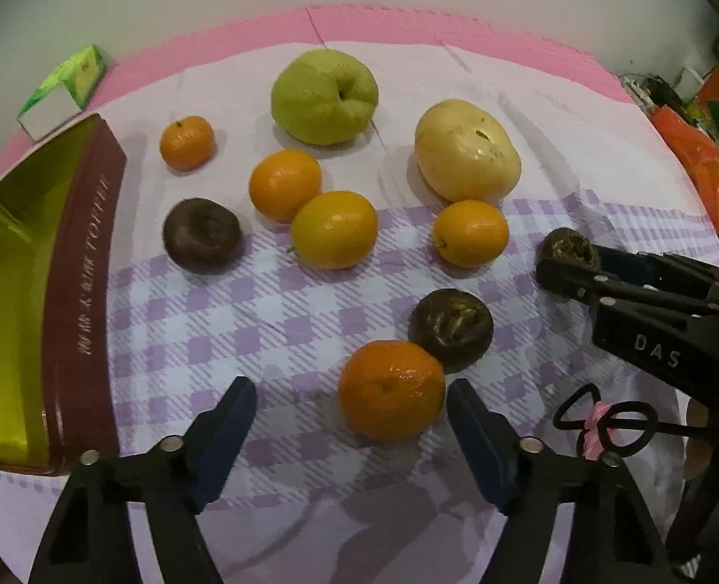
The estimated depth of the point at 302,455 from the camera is 12.0 cm.
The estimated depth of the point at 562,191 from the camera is 19.2 cm.
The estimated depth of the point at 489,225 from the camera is 13.9 cm.
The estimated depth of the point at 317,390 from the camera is 13.1 cm.
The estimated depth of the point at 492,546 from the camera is 10.7 cm.
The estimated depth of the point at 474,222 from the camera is 13.8 cm.
